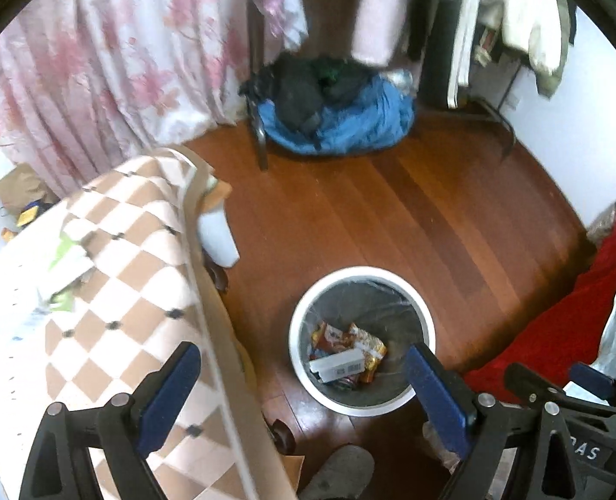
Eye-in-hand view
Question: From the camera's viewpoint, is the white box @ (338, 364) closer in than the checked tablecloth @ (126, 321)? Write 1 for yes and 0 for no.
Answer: 0

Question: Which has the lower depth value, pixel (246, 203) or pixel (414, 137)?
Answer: Pixel (246, 203)

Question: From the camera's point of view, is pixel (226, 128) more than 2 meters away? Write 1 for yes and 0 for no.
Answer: 0

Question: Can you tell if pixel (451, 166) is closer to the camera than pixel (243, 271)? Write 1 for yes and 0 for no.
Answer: 0

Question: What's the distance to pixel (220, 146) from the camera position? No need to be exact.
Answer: 0.99 meters

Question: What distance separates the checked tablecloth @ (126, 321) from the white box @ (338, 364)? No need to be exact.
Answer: 0.40 meters

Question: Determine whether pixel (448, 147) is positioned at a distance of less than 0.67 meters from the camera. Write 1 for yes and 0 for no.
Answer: 0

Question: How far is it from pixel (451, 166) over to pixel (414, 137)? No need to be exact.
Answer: 0.21 meters

